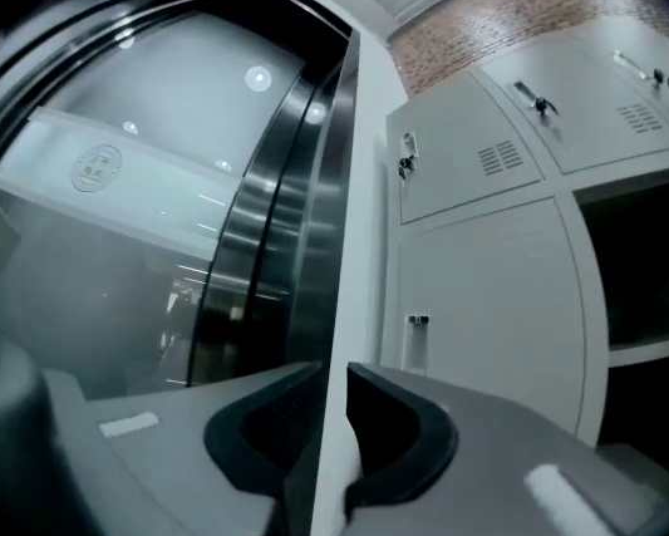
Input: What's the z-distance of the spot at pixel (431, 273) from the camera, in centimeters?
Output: 28.5 cm
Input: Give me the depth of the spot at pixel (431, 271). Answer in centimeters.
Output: 28.6 cm
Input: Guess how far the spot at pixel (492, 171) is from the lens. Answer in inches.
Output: 9.3 in
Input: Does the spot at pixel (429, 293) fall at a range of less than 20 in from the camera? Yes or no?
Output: Yes
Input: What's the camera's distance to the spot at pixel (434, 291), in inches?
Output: 10.7 in
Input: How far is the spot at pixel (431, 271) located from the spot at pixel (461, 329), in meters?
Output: 0.100 m
